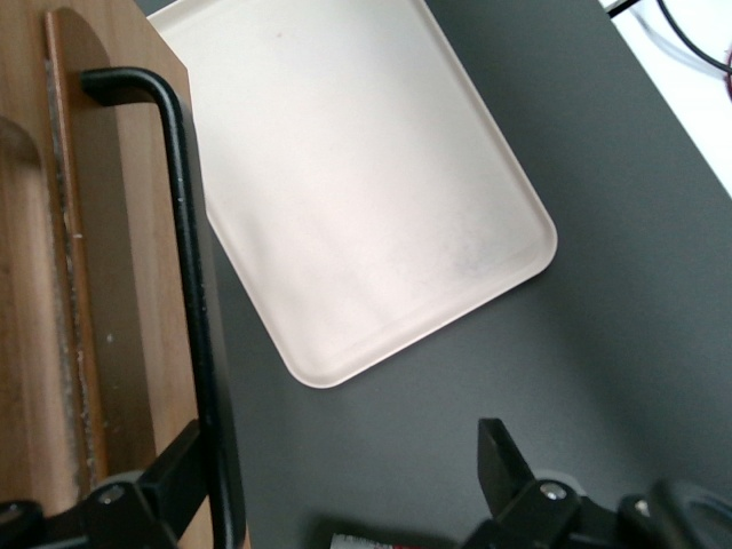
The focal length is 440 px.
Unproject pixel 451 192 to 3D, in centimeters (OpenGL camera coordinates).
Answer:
(7.2, 7.5, -40.0)

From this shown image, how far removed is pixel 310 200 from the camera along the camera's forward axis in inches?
15.78

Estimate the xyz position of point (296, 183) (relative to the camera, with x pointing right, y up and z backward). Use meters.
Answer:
(-0.068, 0.083, -0.401)

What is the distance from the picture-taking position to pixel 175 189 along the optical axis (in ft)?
0.445

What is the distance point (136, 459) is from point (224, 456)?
0.037 m

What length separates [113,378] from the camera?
14.0 cm

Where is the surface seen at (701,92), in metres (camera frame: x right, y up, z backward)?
(0.310, 0.172, -0.409)

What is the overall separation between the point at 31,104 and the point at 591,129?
41.5cm

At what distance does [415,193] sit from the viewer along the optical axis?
0.400m

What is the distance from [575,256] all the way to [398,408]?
21.1cm

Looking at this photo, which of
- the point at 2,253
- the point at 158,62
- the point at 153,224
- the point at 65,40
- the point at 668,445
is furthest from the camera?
the point at 668,445

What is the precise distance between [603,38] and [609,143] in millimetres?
99

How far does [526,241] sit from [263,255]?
0.238 meters

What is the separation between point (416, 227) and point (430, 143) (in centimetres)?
7.8

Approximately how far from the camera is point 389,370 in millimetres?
398

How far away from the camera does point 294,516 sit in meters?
0.396

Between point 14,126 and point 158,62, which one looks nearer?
point 14,126

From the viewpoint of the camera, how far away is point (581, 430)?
1.289ft

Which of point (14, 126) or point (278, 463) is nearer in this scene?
point (14, 126)

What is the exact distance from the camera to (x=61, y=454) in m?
0.123

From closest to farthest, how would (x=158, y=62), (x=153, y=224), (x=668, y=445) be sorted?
(x=153, y=224), (x=158, y=62), (x=668, y=445)

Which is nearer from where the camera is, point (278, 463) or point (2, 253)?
point (2, 253)

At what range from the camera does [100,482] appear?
0.126 m
